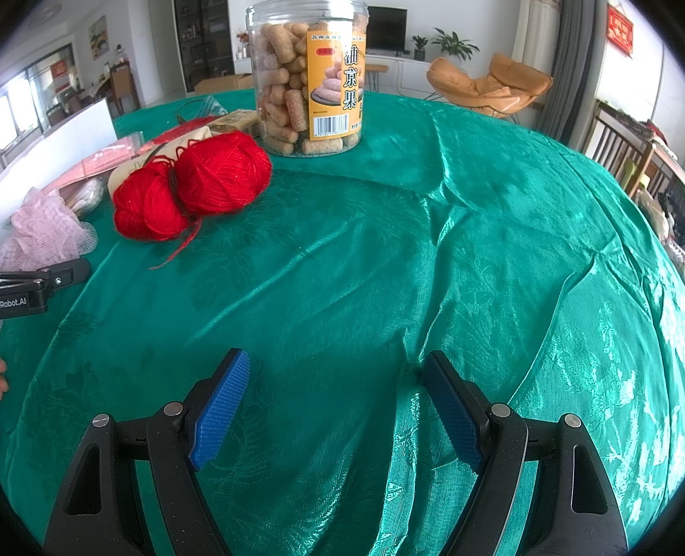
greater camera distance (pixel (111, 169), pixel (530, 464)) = Pixel (111, 169)
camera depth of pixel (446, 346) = 12.5 cm
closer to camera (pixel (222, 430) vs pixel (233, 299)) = Pixel (222, 430)
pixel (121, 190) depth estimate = 13.3 cm
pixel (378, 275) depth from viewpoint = 15.2 cm
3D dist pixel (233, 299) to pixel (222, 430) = 7.5 cm
